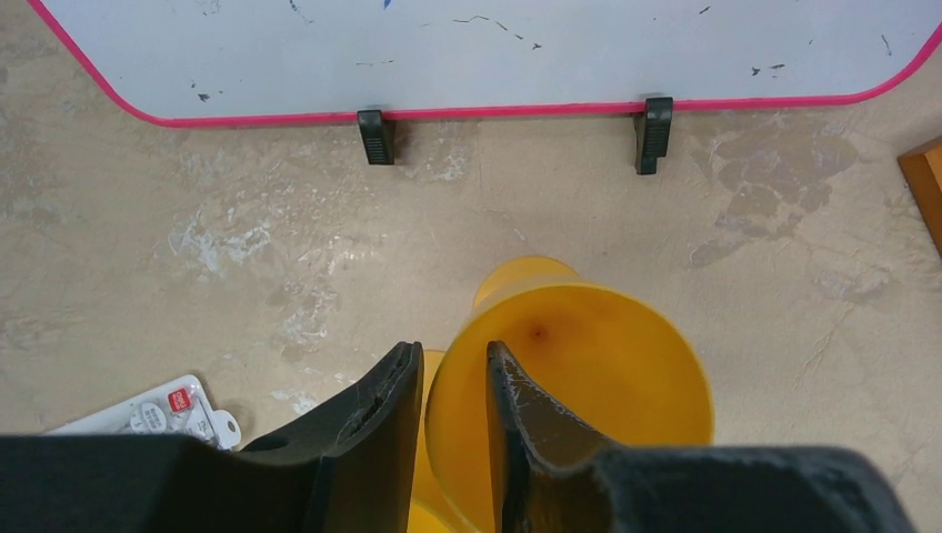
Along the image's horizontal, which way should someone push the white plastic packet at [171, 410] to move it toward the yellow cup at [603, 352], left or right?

Right.

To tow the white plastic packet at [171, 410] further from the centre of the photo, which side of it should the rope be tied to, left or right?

Left.

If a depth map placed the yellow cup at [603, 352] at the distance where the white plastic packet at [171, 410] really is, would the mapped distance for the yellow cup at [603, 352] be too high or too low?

Too high.

